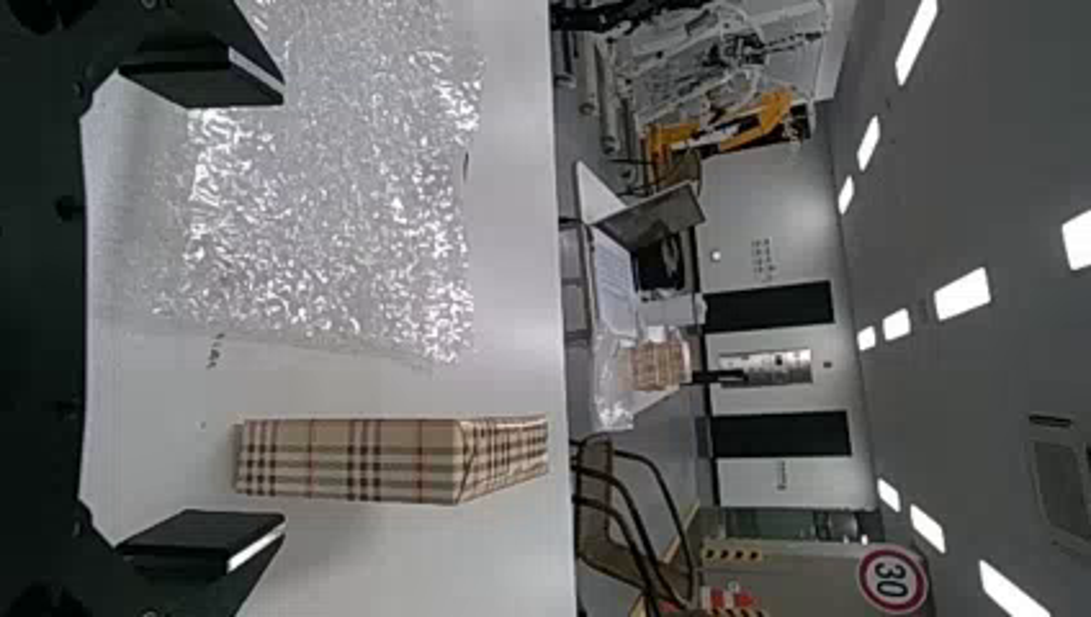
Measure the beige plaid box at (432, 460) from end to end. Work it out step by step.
Physical size ≈ 13.9 cm
Edge pixels: (237, 462), (546, 459)
Size in pixels = √((546 - 237)² + (462 - 459)²) = 309 px
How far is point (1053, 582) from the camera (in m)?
3.71
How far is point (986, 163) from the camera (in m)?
4.07
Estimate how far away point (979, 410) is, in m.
4.66
